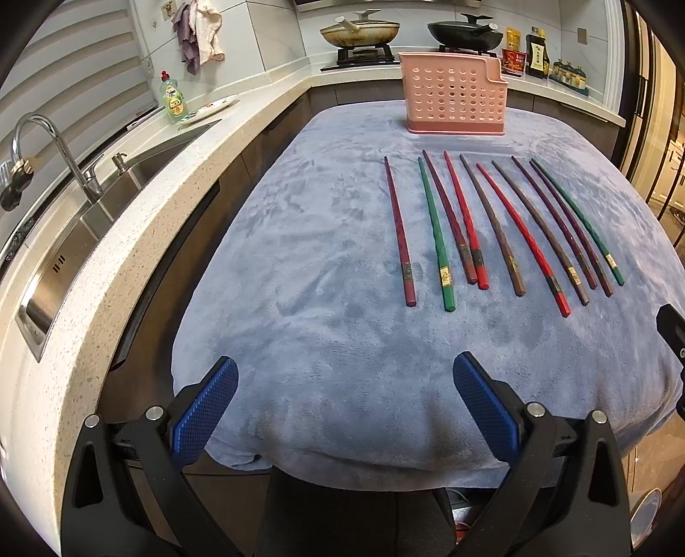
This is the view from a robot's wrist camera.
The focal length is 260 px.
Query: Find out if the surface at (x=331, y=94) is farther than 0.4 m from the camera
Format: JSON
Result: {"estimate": true}
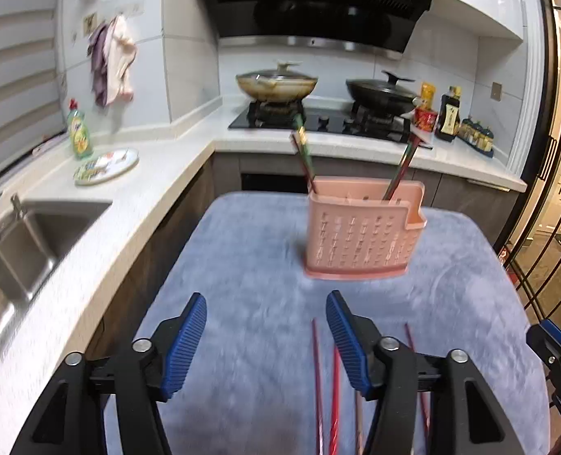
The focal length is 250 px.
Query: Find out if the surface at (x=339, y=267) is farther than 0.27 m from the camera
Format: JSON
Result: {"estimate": true}
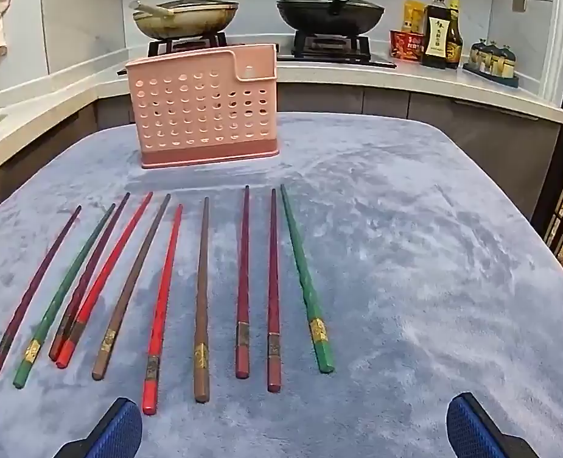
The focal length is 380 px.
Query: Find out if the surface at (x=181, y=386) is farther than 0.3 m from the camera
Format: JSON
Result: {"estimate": false}
